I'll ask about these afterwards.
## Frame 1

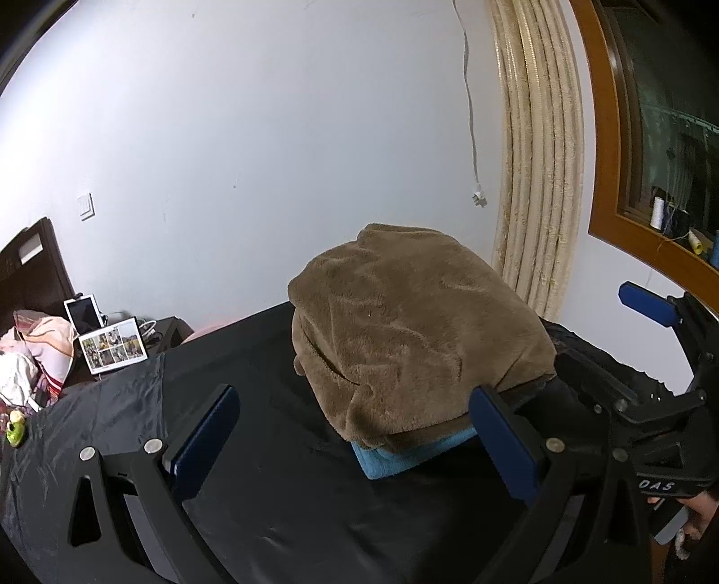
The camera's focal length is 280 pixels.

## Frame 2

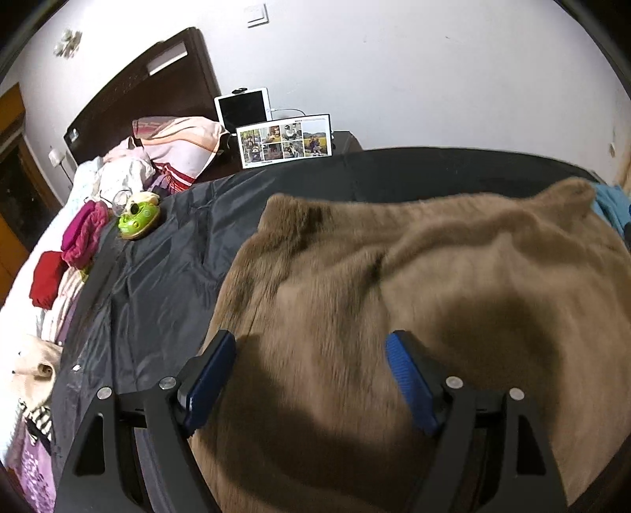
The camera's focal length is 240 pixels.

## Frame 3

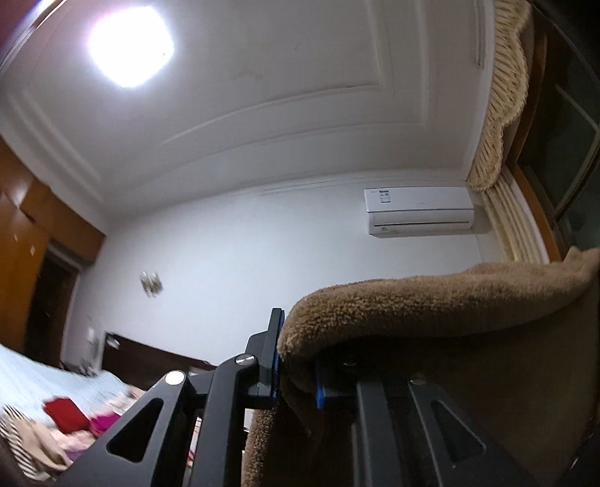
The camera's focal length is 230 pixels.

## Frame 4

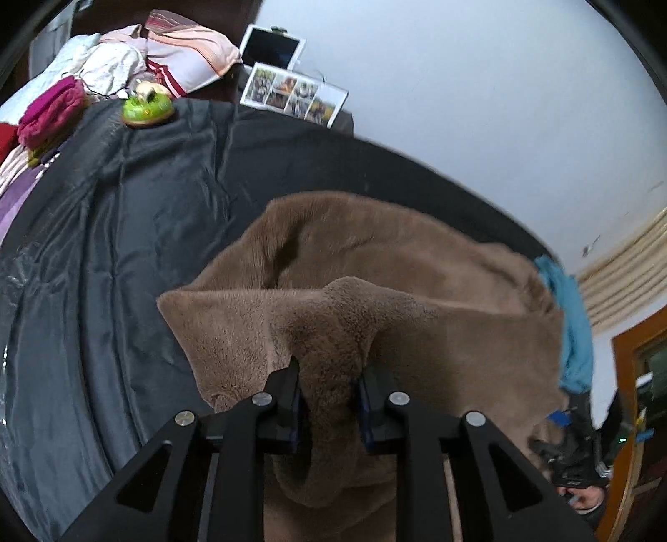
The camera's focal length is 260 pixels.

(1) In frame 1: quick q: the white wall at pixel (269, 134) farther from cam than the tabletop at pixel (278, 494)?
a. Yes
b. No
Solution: a
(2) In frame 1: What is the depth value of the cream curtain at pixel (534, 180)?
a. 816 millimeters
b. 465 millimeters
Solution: a
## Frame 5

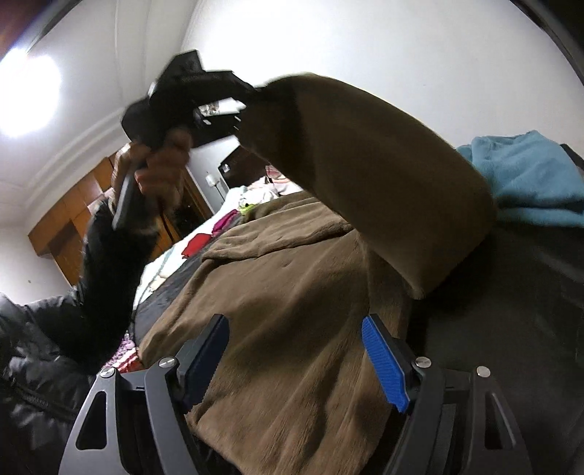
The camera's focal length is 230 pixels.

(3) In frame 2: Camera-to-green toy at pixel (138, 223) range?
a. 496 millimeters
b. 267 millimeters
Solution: b
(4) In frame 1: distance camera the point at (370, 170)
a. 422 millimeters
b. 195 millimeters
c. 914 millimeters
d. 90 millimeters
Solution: c
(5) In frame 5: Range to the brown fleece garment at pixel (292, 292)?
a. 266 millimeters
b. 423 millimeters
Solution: a
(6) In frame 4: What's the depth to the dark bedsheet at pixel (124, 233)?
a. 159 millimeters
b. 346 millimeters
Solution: a
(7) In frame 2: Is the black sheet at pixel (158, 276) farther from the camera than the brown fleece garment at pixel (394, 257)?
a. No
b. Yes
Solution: b
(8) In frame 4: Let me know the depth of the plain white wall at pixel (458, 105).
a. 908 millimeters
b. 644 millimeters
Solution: b
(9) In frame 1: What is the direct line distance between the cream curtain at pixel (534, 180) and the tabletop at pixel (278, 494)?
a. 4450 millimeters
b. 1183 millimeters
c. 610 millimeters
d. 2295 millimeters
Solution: b
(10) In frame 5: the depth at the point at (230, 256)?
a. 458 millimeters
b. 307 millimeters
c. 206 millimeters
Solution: a
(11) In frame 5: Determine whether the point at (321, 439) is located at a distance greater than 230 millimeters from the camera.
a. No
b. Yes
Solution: a
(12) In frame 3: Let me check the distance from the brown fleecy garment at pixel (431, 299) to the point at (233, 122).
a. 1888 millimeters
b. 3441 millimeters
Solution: a
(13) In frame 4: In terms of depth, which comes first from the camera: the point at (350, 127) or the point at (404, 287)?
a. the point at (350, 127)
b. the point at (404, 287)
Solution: b
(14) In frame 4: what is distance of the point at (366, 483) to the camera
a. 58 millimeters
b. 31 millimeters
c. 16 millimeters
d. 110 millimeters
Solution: d
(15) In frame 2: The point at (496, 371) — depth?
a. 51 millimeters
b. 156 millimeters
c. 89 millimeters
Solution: c
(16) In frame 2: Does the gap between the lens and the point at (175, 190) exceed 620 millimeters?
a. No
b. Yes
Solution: b
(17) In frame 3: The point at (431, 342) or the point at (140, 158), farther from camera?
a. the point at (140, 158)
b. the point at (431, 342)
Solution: a
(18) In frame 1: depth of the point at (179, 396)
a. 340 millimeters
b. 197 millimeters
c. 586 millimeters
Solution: a
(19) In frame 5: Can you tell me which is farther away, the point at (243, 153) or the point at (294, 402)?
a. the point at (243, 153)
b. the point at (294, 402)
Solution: a
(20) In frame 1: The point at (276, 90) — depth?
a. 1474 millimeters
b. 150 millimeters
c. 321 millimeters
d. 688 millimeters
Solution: d
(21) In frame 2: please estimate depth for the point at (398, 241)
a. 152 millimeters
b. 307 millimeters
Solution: a
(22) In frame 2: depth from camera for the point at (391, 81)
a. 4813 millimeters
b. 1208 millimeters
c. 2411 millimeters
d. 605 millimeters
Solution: d
